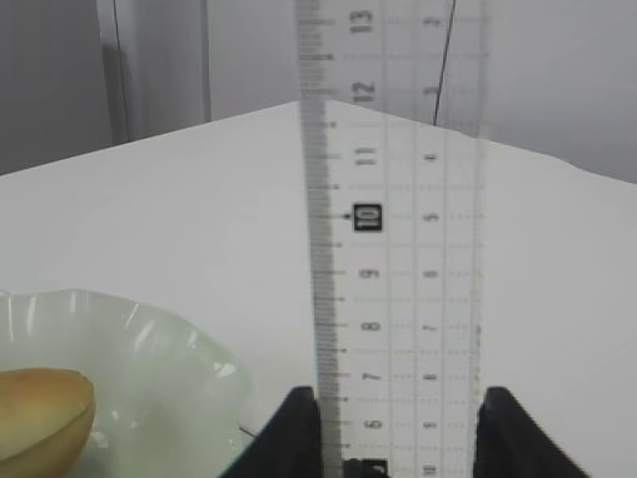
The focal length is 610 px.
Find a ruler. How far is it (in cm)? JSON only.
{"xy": [392, 180], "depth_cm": 11.1}
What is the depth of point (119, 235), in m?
0.524
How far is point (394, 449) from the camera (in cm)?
12.6
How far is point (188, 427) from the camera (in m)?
0.313
